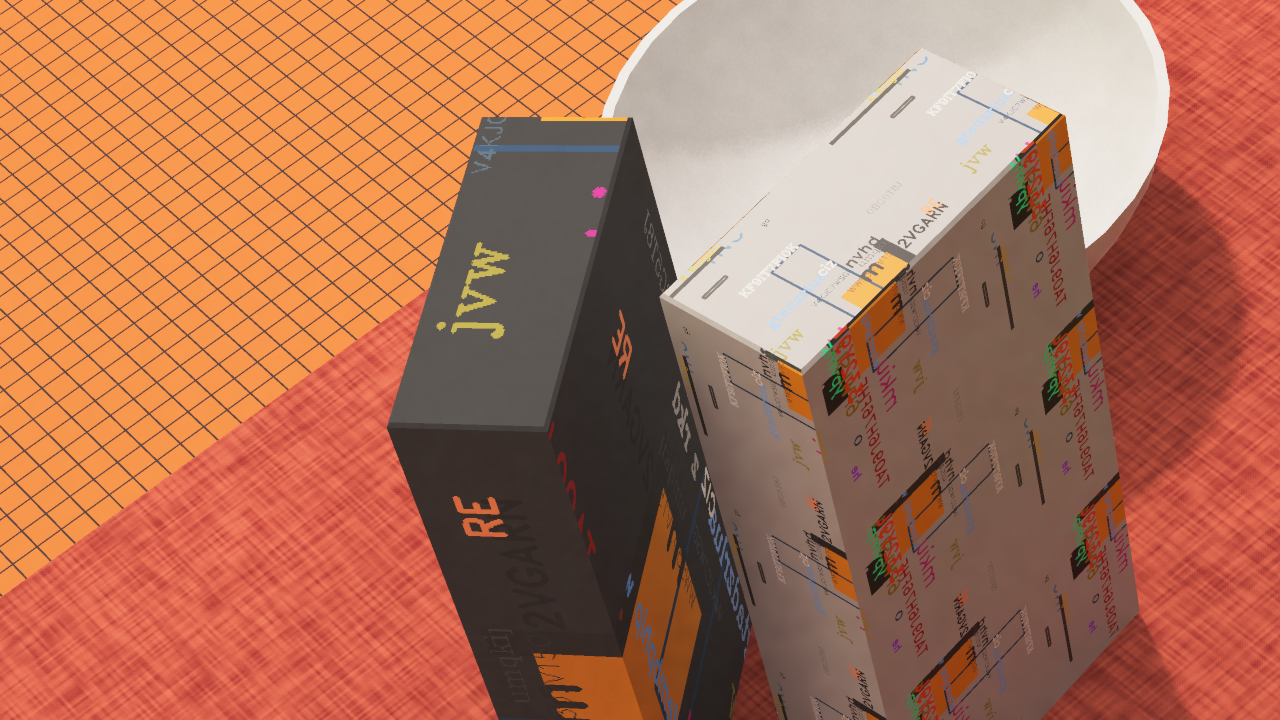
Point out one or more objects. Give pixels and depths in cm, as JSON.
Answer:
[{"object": "box", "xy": [568, 439], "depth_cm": 73.9}]

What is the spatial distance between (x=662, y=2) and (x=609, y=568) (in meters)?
1.348

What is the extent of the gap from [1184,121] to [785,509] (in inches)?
10.48

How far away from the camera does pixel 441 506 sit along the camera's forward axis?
2.466ft

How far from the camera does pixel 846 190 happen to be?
74.4 cm

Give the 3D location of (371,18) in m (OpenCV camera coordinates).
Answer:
(-0.160, -0.204, 2.134)

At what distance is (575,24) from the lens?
2096mm

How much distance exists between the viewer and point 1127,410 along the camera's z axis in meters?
0.918

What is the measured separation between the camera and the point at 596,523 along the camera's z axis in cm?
76.0

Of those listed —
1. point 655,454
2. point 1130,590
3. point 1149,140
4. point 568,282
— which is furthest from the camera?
point 1149,140

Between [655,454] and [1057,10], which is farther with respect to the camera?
[1057,10]

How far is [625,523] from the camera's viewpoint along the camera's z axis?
782 mm

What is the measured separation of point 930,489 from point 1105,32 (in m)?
0.228

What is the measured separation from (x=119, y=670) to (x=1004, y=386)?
271 mm

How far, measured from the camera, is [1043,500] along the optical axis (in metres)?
0.813

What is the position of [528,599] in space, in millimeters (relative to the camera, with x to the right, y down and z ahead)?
(-24, 52, 772)

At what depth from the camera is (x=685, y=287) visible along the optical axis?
0.735 meters
